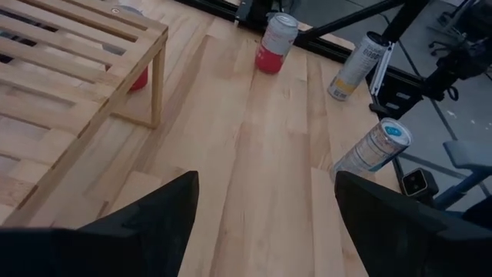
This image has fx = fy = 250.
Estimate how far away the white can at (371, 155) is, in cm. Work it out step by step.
True size ≈ 5.1 cm
Endpoints: (358, 141), (382, 166)
Size in the image = √((382 - 358)² + (166 - 141)²) = 35 px
Depth = focal length × true size / size in the image = 250 × 5.1 / 35 = 36.4 cm
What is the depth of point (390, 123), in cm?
37.3
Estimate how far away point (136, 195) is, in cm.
32.3
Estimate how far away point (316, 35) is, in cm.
72.3
